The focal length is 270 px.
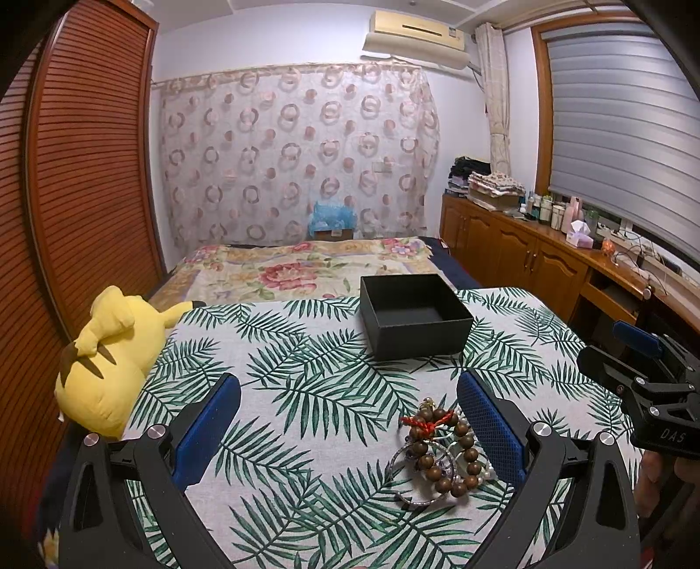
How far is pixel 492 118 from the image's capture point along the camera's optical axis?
1.588 m

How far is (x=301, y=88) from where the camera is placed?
1573 mm

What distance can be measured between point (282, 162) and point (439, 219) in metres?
1.442

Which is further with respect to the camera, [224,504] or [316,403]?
[316,403]

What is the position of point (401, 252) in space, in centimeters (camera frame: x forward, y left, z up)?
(146.0, -28.4, 25.3)

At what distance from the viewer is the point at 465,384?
101 millimetres

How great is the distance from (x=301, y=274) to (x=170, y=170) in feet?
5.267

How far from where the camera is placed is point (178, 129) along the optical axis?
1502 mm

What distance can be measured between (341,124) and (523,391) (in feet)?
6.949

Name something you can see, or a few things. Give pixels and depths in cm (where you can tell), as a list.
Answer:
- silver bangle [411,477]
- floral bed cover [302,267]: 126.8 cm
- yellow plush toy [110,359]

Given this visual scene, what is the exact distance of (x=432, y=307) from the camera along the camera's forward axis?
16.98 inches

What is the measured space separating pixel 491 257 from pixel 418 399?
5.521ft

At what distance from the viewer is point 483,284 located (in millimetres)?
1774

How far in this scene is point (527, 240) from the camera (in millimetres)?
1290

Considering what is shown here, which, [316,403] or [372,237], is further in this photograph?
[372,237]

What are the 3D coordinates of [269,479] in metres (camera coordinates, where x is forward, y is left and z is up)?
(0.193, 0.072, -0.162)

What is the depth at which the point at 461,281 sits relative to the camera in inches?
46.35

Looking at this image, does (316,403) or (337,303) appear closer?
(316,403)
